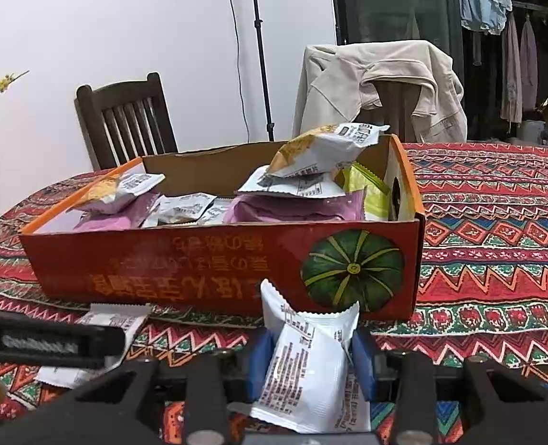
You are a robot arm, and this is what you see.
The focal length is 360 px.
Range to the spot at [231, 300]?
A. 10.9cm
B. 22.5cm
B

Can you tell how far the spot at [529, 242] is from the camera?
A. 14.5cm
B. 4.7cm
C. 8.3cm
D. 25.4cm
D

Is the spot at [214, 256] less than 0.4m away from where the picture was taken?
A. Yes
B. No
A

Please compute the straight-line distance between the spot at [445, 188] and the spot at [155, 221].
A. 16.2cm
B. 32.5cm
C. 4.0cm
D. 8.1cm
B

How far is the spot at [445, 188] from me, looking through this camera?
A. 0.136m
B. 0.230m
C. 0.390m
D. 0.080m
C

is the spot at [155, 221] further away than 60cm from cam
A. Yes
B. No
B

